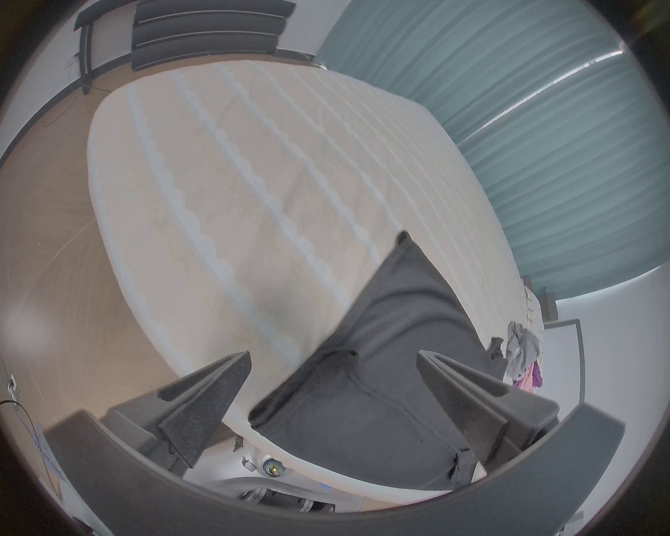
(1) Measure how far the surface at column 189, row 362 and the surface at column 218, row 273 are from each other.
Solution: Approximately 3.1 inches.
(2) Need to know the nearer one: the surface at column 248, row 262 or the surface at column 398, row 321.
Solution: The surface at column 248, row 262.
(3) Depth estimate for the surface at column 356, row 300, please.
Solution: Approximately 7.8 inches.
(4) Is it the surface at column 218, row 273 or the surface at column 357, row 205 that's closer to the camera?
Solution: The surface at column 218, row 273.
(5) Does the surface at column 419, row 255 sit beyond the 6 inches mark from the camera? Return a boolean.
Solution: True
